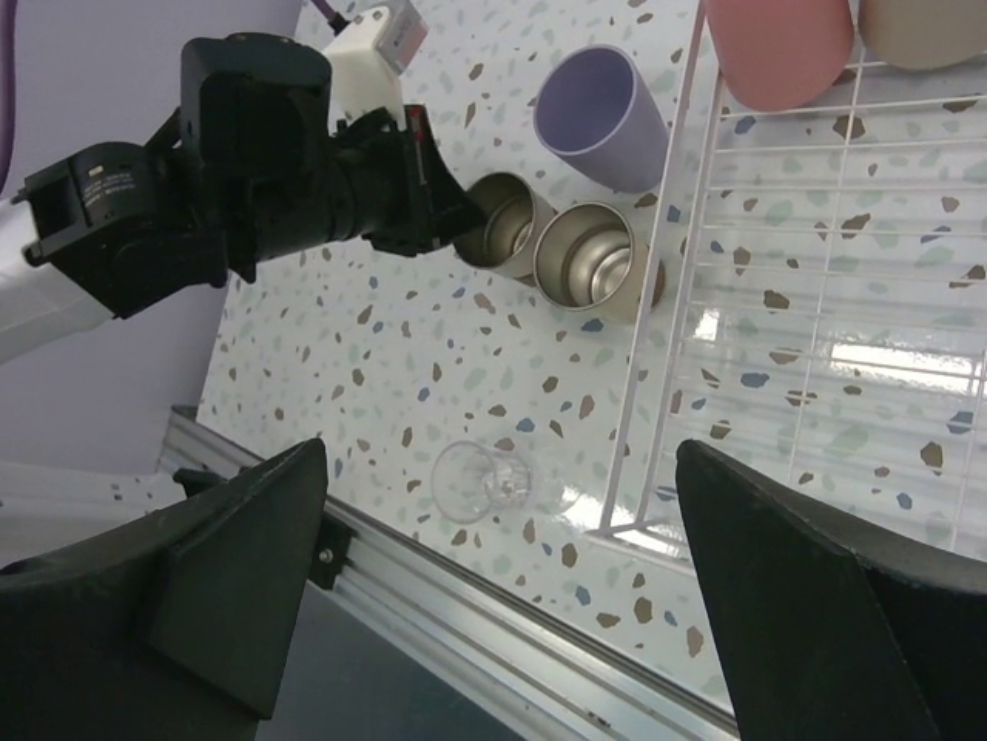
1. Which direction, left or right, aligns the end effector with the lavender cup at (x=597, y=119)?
Right
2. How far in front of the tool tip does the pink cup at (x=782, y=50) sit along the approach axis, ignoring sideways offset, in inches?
11.0 inches
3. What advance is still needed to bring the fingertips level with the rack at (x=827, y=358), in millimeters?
185 millimeters
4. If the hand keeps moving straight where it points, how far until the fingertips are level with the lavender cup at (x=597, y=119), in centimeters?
36.5 centimeters
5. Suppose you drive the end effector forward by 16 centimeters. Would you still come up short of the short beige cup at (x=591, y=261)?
Yes
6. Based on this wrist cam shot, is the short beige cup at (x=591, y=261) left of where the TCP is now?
No
